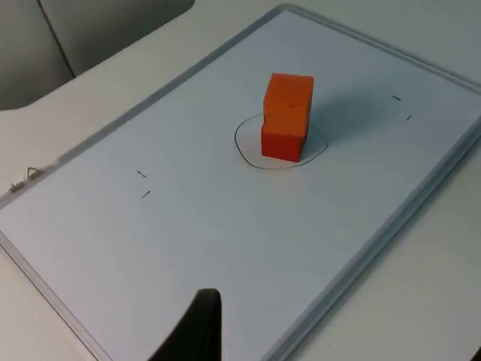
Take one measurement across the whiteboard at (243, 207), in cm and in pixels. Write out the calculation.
Real size: about 58.8 cm
Edge pixels: (76, 332), (431, 67)
Size in the image = sqrt((431 - 76)^2 + (332 - 67)^2) = 443 px
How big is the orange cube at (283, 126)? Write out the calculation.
Real size: about 10.8 cm
Edge pixels: (279, 158), (291, 74)
Size in the image = sqrt((291 - 279)^2 + (158 - 74)^2) = 85 px
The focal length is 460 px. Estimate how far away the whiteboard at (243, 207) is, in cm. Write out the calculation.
Depth = focal length * real size / size in the image = 460 * 58.8 / 443 = 61.1 cm
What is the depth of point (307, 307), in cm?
47.3
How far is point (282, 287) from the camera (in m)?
0.489
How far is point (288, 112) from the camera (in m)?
0.518
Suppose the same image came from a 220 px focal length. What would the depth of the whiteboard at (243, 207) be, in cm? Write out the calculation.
Depth = focal length * real size / size in the image = 220 * 58.8 / 443 = 29.2 cm
